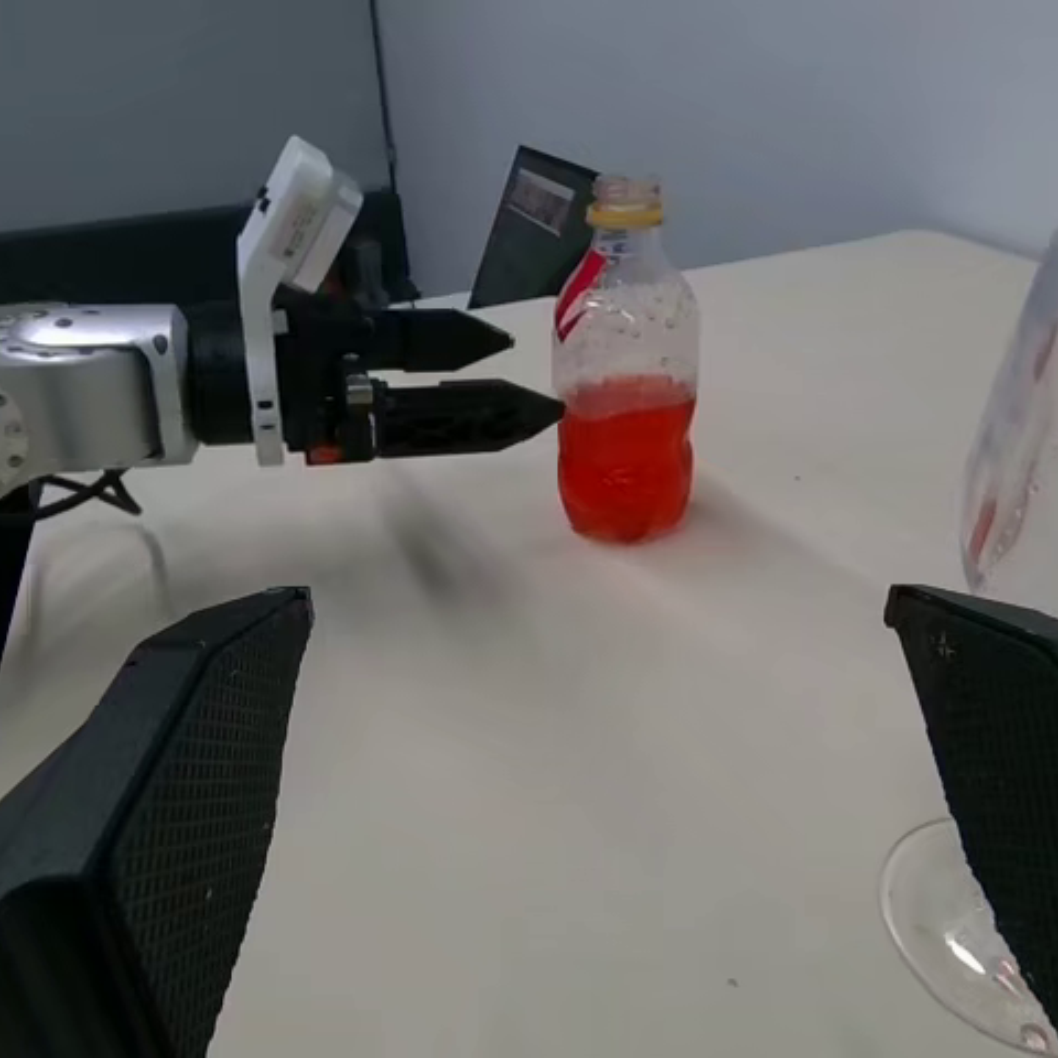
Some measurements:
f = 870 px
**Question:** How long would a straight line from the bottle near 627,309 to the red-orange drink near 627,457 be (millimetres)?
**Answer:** ~66 millimetres

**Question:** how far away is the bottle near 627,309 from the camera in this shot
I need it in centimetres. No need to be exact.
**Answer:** ~37 centimetres

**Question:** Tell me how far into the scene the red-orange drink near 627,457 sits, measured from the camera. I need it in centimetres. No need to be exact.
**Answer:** ~40 centimetres

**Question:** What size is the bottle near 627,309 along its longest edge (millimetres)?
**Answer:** ~161 millimetres

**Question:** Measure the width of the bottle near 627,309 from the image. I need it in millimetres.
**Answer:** ~65 millimetres

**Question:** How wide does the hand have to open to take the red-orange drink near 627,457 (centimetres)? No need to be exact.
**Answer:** ~6 centimetres

